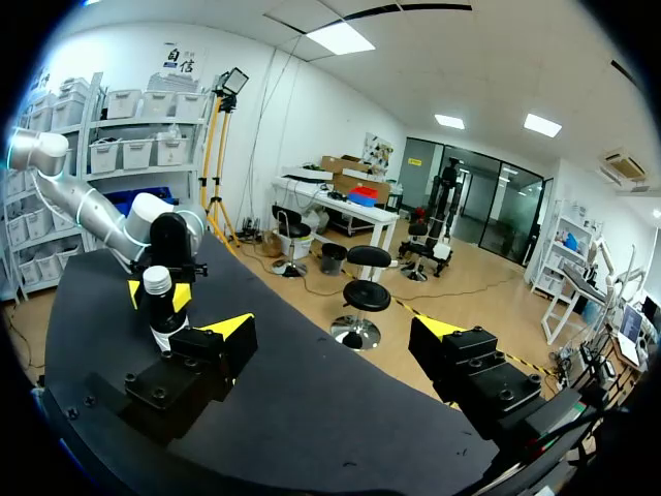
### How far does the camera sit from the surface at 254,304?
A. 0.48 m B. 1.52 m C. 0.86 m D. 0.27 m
A

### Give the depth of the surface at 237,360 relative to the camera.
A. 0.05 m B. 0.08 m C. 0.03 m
B

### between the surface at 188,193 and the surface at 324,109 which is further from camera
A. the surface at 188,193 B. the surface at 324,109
B

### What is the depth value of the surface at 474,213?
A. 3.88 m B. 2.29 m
A

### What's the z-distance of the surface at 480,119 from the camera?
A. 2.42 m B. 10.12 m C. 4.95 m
A

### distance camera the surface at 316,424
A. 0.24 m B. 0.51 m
A

